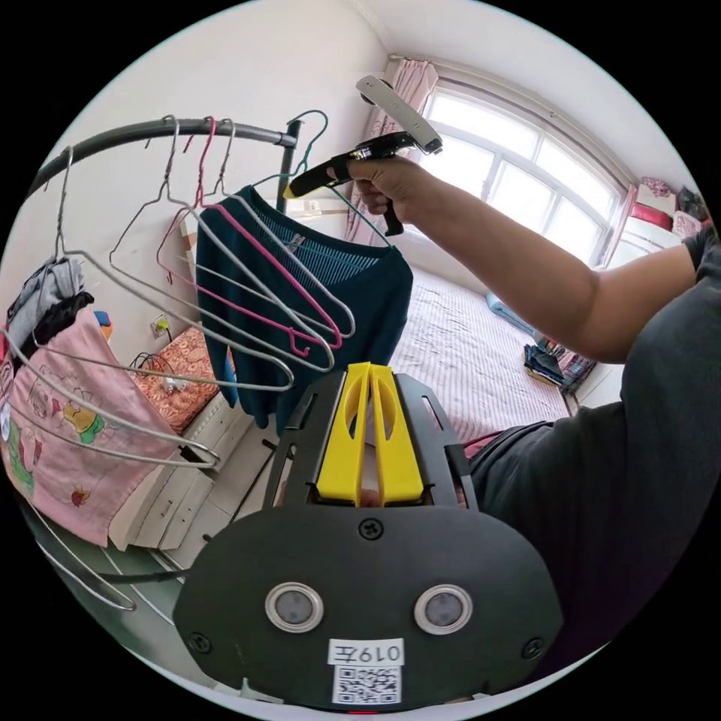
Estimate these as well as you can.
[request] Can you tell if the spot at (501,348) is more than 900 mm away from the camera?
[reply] yes
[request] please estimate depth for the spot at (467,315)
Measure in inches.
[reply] ~90.4 in
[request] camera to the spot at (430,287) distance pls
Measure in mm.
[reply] ~2628 mm
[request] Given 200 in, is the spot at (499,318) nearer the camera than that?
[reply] yes
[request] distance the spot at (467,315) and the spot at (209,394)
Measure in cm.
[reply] ~260.4 cm
